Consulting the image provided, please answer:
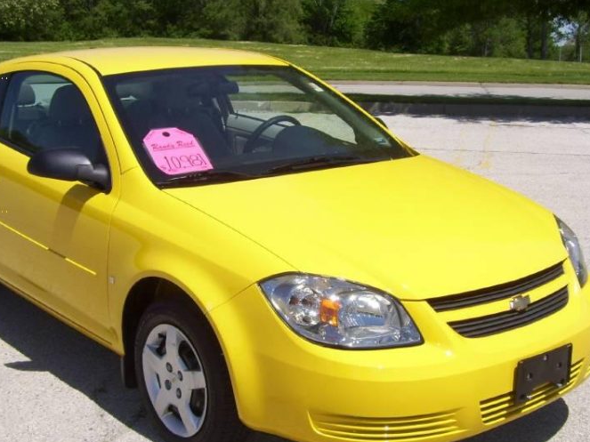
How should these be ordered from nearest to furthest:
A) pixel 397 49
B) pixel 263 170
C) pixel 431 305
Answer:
1. pixel 431 305
2. pixel 263 170
3. pixel 397 49

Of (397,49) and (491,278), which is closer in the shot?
(491,278)

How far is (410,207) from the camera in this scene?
359 centimetres

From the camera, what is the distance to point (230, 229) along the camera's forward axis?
3200 millimetres

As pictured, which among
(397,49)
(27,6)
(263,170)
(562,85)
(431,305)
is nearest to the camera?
(431,305)

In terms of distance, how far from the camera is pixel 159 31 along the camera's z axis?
231ft

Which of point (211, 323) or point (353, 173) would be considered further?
point (353, 173)

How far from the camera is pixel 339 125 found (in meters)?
4.59

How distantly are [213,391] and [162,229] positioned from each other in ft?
2.24

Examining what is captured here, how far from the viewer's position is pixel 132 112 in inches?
153

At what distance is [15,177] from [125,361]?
1.22 metres

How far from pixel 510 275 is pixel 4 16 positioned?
5633 centimetres

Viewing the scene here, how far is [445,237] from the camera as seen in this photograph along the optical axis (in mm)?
3317

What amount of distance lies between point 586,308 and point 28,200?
2.59 meters

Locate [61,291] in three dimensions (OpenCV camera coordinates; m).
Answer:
(-1.10, 0.33, 3.94)

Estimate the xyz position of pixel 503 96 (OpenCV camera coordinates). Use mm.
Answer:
(4634, -2780, 19107)

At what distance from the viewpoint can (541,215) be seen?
3.83 m

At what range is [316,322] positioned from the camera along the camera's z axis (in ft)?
9.61

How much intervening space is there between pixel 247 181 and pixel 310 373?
1.09 meters

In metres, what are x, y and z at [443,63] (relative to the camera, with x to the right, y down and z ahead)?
(5.60, -5.95, 32.23)

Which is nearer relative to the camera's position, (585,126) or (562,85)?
(585,126)

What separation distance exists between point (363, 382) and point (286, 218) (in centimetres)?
77

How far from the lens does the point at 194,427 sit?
10.9 ft
